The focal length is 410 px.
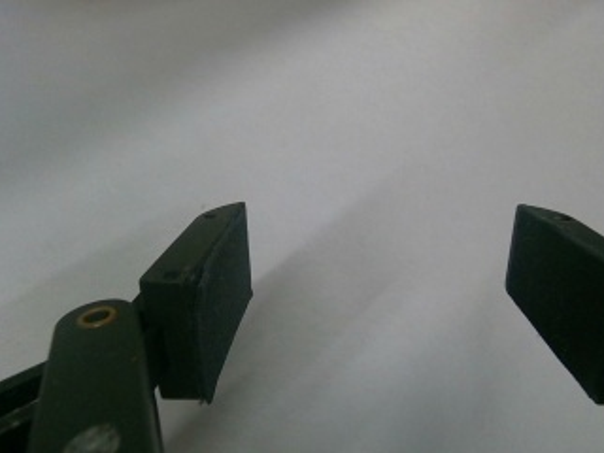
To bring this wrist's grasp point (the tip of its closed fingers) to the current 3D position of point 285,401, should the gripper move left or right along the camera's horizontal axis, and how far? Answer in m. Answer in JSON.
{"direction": "left", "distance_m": 0.024}

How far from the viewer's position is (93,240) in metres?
0.13

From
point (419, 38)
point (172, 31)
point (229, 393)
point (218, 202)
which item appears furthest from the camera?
point (419, 38)

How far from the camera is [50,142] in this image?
0.14 meters

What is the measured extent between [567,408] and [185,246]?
13.9 centimetres

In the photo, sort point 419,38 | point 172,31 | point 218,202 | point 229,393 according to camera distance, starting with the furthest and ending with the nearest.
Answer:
1. point 419,38
2. point 172,31
3. point 218,202
4. point 229,393

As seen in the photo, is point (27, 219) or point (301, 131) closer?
point (27, 219)

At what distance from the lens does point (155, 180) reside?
0.14 m

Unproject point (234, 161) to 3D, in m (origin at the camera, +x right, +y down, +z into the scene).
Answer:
(-0.024, -0.023, 0.150)

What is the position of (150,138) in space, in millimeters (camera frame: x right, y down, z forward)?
(-53, -31, 148)

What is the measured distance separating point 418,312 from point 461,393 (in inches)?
1.15

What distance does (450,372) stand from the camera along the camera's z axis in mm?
132

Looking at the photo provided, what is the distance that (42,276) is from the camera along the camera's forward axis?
0.12 meters

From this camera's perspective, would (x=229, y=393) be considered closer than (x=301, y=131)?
Yes

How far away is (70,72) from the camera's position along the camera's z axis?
0.15m

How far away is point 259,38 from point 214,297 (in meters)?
0.14

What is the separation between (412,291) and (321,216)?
0.04 meters

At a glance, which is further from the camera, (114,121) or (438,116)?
(438,116)

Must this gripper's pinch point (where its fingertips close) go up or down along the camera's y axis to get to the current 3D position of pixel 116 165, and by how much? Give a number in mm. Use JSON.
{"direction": "up", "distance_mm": 22}

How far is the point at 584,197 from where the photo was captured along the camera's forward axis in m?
0.18

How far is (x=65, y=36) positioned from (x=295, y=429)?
161mm

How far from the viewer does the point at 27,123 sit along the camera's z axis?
14.3cm

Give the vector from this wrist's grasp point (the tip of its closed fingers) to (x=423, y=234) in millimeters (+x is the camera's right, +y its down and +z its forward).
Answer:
(26, 1, 42)

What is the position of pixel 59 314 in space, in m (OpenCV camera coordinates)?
(-0.067, 0.025, 0.120)

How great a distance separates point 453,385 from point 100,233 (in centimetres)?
12.2

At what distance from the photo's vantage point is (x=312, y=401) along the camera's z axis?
0.398 ft

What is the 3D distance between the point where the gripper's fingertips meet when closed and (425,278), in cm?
4.6
